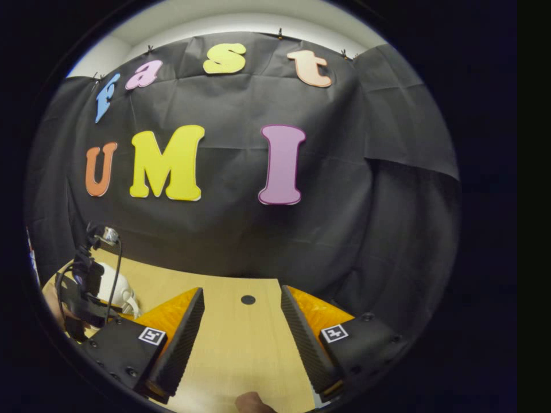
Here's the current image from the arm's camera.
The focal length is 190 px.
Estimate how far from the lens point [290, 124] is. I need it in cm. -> 67.1
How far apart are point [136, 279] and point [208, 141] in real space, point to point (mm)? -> 714
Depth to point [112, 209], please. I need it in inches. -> 24.4
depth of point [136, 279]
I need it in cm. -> 57.8
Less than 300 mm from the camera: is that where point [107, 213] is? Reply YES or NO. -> NO
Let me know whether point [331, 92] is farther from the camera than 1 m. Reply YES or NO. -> NO
